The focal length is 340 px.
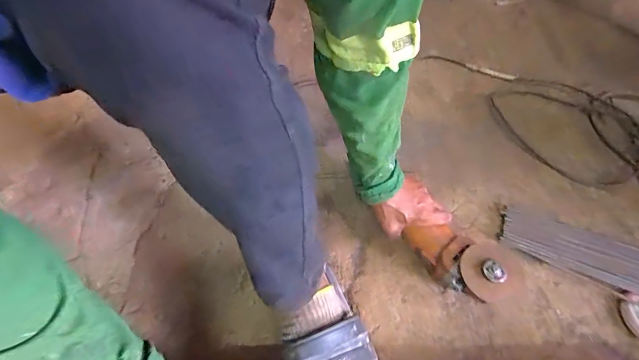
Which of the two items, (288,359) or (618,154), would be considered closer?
(288,359)

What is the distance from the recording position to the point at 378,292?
1.713ft

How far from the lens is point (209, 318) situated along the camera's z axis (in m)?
0.511

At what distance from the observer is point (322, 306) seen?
405 millimetres

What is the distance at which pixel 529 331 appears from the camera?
48.3cm

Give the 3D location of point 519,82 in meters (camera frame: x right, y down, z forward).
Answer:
(0.458, -0.221, 0.772)

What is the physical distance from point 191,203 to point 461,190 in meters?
0.481

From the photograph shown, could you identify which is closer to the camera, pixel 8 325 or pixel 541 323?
pixel 8 325

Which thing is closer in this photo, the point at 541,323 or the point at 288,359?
the point at 288,359

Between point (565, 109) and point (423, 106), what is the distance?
11.95 inches

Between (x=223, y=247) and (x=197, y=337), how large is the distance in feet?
0.446

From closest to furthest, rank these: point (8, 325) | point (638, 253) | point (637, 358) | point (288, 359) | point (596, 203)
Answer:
point (8, 325) < point (288, 359) < point (637, 358) < point (638, 253) < point (596, 203)

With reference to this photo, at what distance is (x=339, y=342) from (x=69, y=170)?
574 millimetres

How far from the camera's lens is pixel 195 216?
23.29 inches

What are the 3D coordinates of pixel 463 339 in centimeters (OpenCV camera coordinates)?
(20.9, 23.0, 47.9)

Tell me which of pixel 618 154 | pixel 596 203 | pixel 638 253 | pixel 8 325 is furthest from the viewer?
pixel 618 154

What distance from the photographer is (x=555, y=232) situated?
0.554m

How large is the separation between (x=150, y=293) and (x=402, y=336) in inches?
14.99

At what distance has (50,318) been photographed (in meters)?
0.294

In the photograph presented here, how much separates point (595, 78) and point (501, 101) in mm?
259

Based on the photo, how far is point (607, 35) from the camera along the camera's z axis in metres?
0.876

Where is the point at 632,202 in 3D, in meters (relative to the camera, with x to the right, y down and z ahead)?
(0.554, 0.041, 0.581)

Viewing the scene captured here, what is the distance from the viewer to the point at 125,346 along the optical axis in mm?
340
